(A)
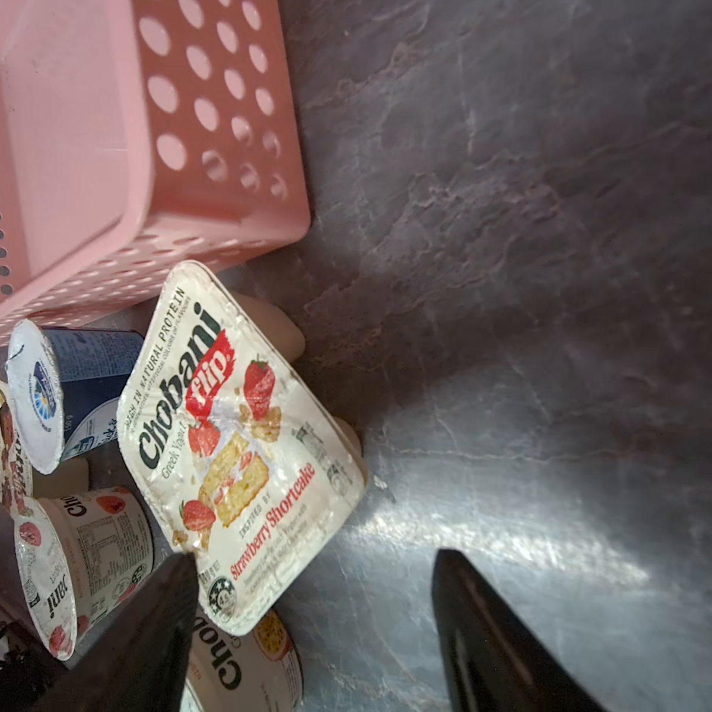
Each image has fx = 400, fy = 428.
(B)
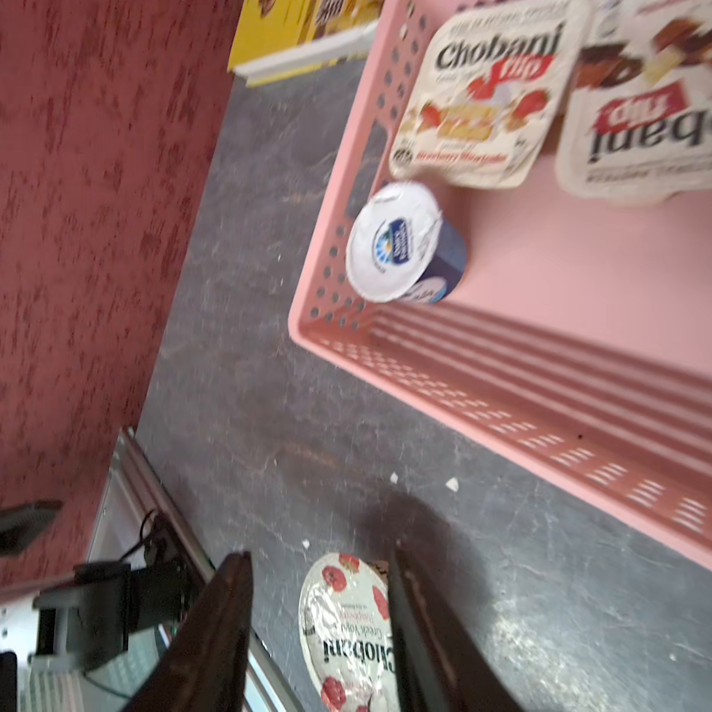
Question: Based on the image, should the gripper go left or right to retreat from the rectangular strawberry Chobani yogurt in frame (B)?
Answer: left

